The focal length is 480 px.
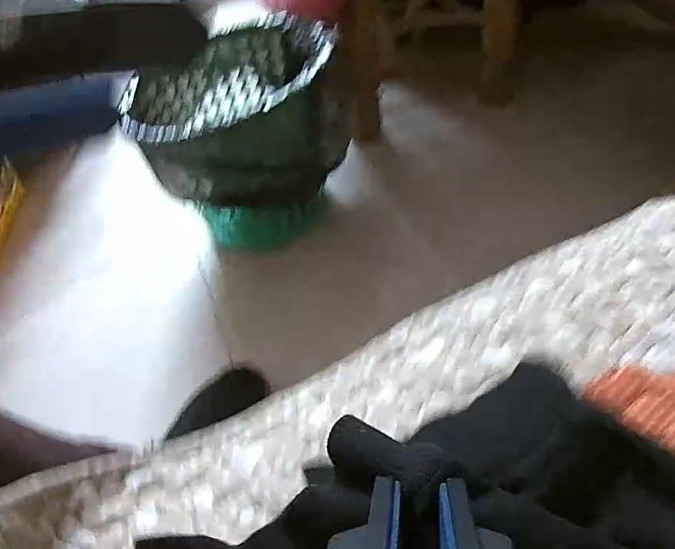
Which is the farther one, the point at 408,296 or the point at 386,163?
the point at 386,163

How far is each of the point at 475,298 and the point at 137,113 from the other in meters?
0.54

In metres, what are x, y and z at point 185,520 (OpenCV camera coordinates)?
(-0.066, 0.096, 0.174)

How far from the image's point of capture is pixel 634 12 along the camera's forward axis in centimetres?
104.5

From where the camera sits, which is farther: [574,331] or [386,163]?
[386,163]

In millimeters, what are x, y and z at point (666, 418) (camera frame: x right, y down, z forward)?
(119, 48, 141)

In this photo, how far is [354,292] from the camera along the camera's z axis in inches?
24.18

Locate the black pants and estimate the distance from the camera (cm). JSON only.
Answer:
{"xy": [616, 532], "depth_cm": 10.9}

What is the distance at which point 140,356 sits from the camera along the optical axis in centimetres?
62.1

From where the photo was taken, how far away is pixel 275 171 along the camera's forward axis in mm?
540

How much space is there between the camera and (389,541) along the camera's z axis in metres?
0.08

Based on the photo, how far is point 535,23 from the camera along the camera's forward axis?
1.00m

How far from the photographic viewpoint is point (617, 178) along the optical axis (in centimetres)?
64.9

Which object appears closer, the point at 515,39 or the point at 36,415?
the point at 36,415

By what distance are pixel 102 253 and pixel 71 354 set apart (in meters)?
0.19

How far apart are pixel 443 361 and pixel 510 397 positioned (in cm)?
5.5

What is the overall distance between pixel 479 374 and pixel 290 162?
40.3 centimetres

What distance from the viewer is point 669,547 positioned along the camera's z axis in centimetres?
9.9
